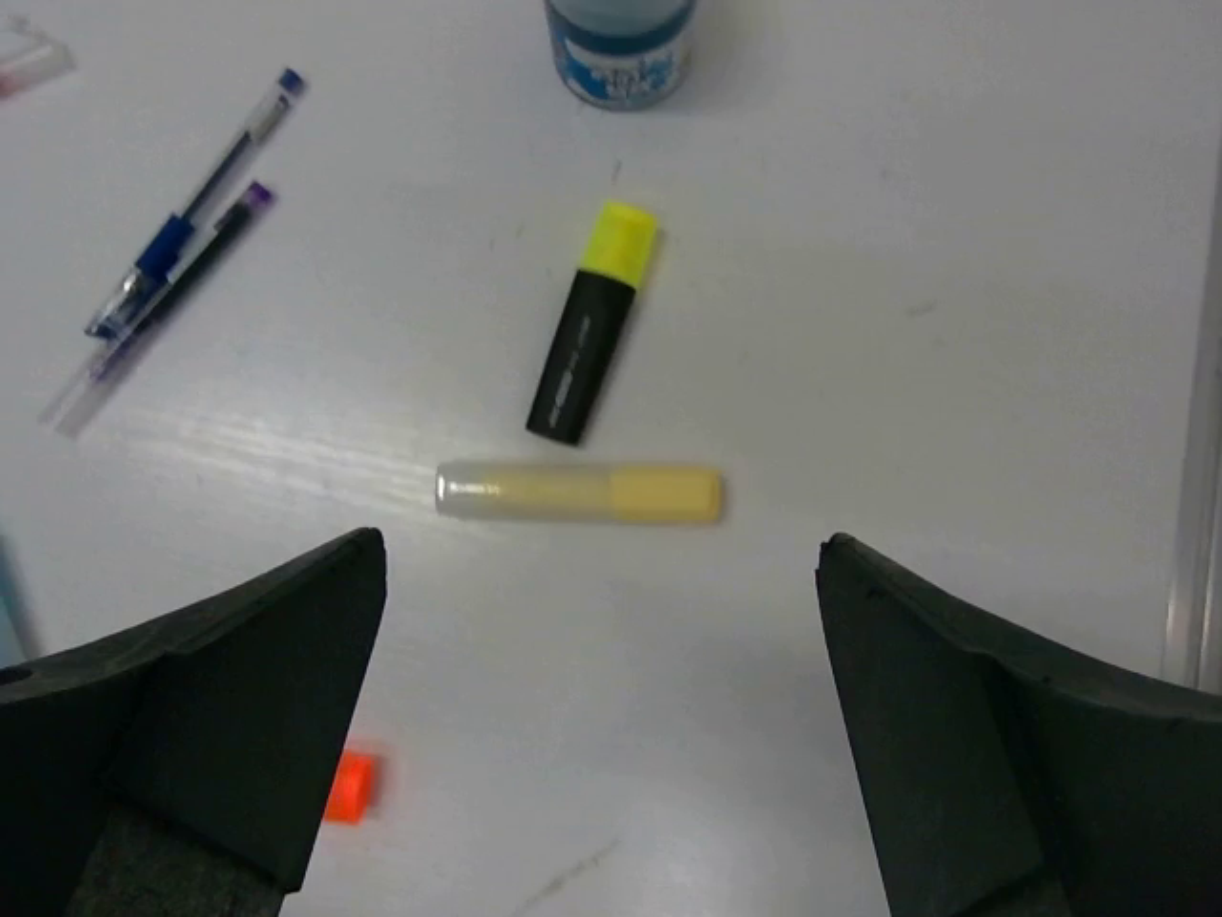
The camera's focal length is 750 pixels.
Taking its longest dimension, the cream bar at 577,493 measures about 12.1 cm.
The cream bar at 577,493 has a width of 2.3 cm.
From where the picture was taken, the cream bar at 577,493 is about 30.9 cm away.
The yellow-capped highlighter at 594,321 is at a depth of 31.6 cm.
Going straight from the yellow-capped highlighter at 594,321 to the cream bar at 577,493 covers 7.3 cm.
